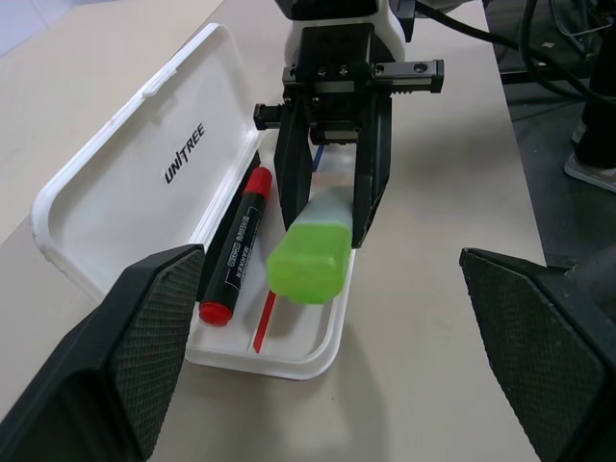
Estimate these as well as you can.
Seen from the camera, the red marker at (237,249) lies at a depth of 0.21 m.
